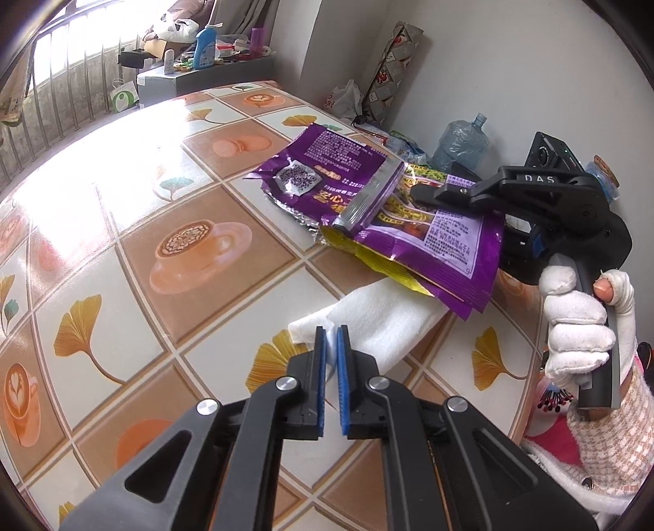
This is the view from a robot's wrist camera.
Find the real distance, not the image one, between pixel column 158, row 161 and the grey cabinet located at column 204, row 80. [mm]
approximately 825 mm
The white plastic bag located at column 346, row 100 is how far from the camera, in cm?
approximately 116.3 cm
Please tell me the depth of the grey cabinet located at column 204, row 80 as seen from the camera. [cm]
approximately 64.1 cm
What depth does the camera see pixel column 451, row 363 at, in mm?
approximately 142 mm
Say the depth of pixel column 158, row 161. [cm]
approximately 18.3 cm
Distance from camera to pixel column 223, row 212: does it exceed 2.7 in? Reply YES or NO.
YES
